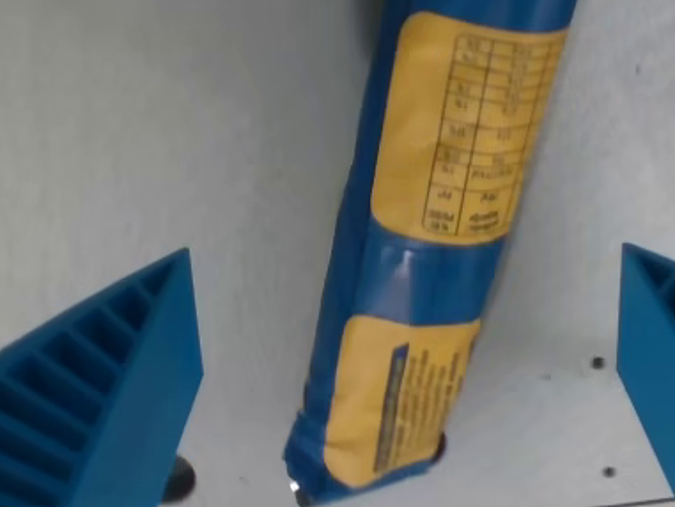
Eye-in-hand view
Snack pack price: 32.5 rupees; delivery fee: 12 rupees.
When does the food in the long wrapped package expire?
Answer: I can't tell the expiry date from this photo.
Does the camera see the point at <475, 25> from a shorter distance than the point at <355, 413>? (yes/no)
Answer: yes
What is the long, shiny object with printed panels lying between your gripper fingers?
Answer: It is a long packaged product in a plastic wrapper with printed labels.
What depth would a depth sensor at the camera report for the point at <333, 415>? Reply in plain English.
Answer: The camera is 25.8 centimetres from the point at <333, 415>.
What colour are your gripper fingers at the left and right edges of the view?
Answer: Blue
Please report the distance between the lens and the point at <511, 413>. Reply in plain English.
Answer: Its depth is about 28.9 centimetres.
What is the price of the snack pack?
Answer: 32.5 rupees
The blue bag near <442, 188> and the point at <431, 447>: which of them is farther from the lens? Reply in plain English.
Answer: The point at <431, 447> is more distant.
